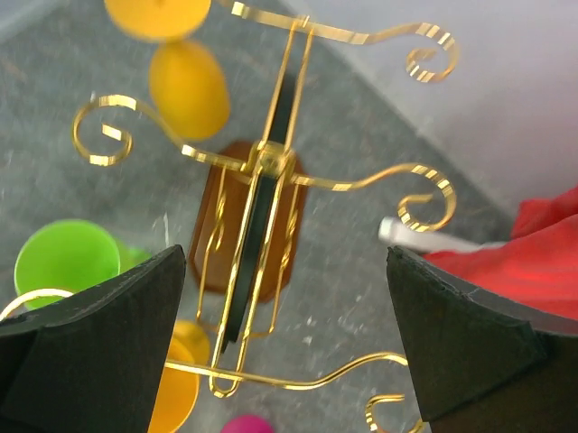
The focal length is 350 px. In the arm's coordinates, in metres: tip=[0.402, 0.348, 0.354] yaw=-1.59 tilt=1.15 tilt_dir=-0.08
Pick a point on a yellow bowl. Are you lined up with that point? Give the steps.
Yellow bowl: pixel (149, 20)
Going straight down, the gripper lands at: (249, 294)
Offset right in the image ≈ -0.088 m
Offset up in the image ≈ 0.177 m
Image right, in the arm's axes = (cos(yaw), sin(yaw)) = (cos(-1.59), sin(-1.59)) = (-0.019, -1.000)
Image up, in the arm's axes = (-sin(yaw), cos(yaw)) = (1.000, -0.019)
Move = offset right × image right + offset up × image up = -0.088 × (-0.019, -1.000) + 0.177 × (1.000, -0.019) = (0.179, 0.085) m
New position = tip + move = (0.402, 0.348) + (0.179, 0.085) = (0.581, 0.433) m
Distance to move = √(0.179² + 0.085²) = 0.198 m
Lined up (within 0.02 m)? 0.198 ≥ 0.02, so no
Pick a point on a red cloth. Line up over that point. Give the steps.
Red cloth: pixel (533, 271)
Going straight down, the gripper lands at: (249, 294)
Offset right in the image ≈ 0.192 m
Offset up in the image ≈ 0.006 m
Image right, in the arm's axes = (cos(yaw), sin(yaw)) = (cos(-1.59), sin(-1.59)) = (-0.019, -1.000)
Image up, in the arm's axes = (-sin(yaw), cos(yaw)) = (1.000, -0.019)
Move = offset right × image right + offset up × image up = 0.192 × (-0.019, -1.000) + 0.006 × (1.000, -0.019) = (0.002, -0.192) m
New position = tip + move = (0.402, 0.348) + (0.002, -0.192) = (0.404, 0.156) m
Distance to move = √(0.002² + (-0.192)²) = 0.192 m
Lined up before moving (within 0.02 m)? 0.192 ≥ 0.02, so no
